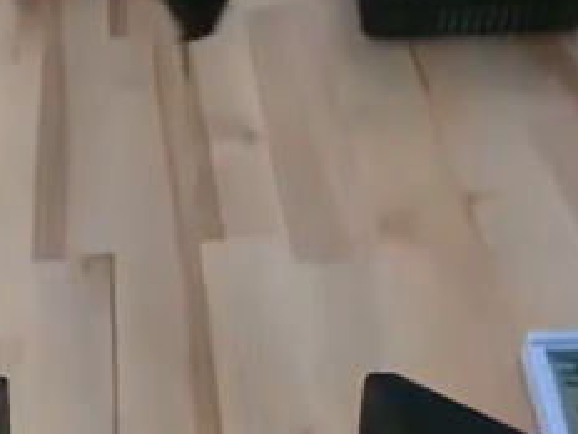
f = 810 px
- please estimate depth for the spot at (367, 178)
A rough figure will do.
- 43 centimeters.
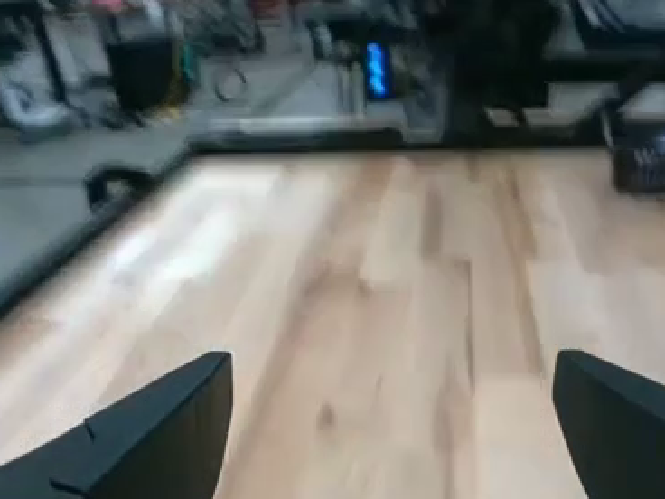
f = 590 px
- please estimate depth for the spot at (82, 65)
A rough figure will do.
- 501 centimeters.
